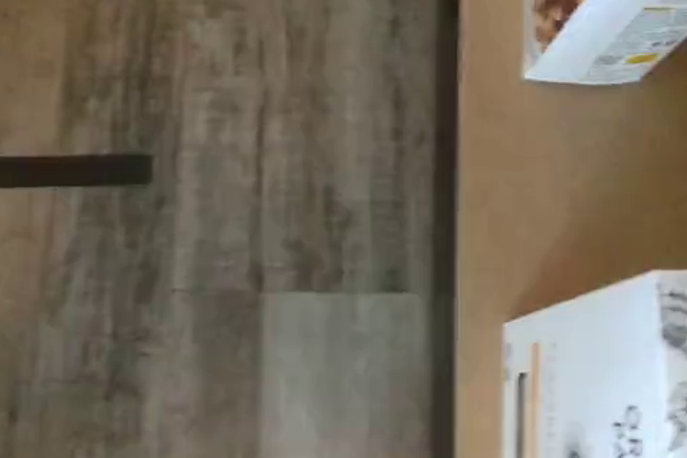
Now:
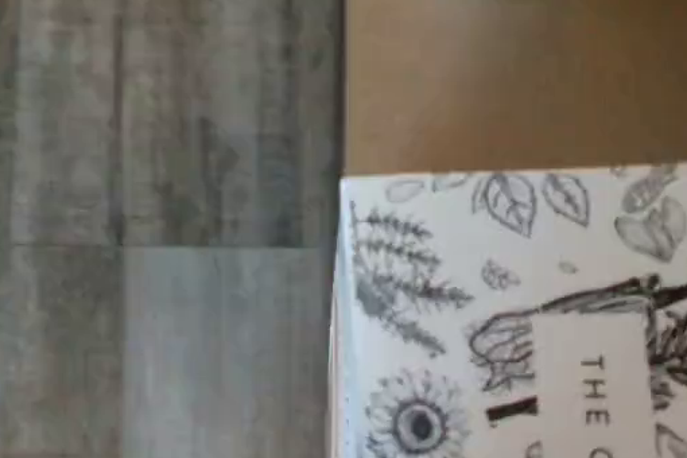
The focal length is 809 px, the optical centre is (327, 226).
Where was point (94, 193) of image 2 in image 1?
[239, 248]
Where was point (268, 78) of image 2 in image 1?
[381, 156]
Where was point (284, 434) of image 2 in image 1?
[395, 453]
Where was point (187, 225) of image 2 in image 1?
[315, 274]
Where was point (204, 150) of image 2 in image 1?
[328, 214]
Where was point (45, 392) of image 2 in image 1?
[197, 412]
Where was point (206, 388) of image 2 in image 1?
[330, 412]
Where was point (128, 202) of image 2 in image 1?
[266, 256]
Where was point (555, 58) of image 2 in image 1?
[627, 142]
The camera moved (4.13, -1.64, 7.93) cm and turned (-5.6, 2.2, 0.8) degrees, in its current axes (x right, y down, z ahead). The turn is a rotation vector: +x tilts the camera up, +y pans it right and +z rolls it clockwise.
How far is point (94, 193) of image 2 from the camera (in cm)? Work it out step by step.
Match in image 1: (239, 248)
Lens distortion: small
Corrected for the turn = (239, 248) rotated by (5.6, -2.2, -0.8) degrees = (207, 170)
Disparity in x = 207 - 94 = 113 px
Pixels from centre = 207 - 327 = -120 px
Depth = (focal length * move right - pixels from centre * move ahead) / disparity = (809 * 4.13 - (-120) * 7.93) / 113 = (3341.17 - (-951.6)) / 113 = 4292.77 / 113 = 38.0 cm
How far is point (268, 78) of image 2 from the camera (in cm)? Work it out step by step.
Match in image 1: (381, 156)
Lens distortion: small
Corrected for the turn = (381, 156) rotated by (5.6, -2.2, -0.8) degrees = (349, 75)
Disparity in x = 349 - 268 = 81 px
Pixels from centre = 349 - 327 = 22 px
Depth = (focal length * move right - pixels from centre * move ahead) / disparity = (809 * 4.13 - 22 * 7.93) / 81 = (3341.17 - 174.46) / 81 = 3166.71 / 81 = 39.1 cm
